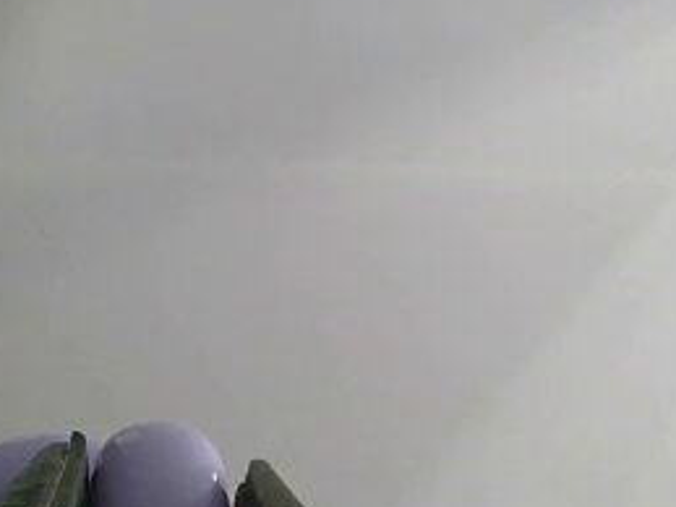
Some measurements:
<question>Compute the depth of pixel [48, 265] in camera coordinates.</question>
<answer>Around 83.0 cm.</answer>
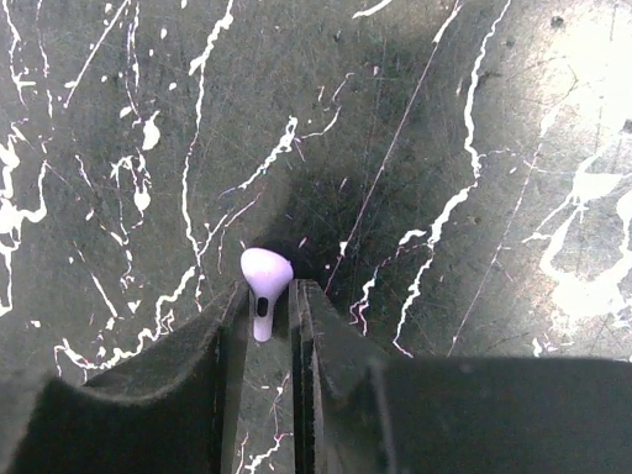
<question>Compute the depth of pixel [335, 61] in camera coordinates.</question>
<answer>Around 12.8 cm.</answer>
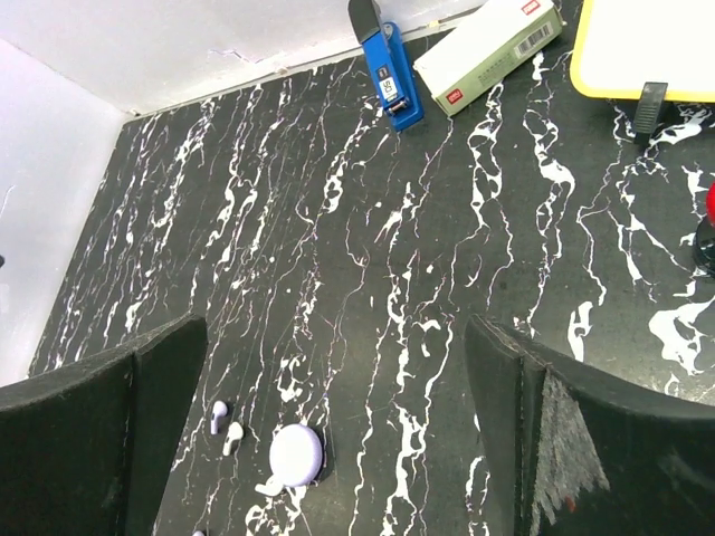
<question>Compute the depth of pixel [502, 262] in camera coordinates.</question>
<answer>Around 33.5 cm.</answer>
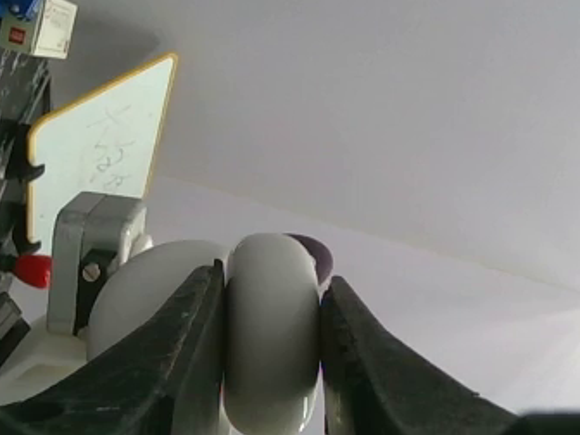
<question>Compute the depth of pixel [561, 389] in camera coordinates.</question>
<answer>Around 107.8 cm.</answer>
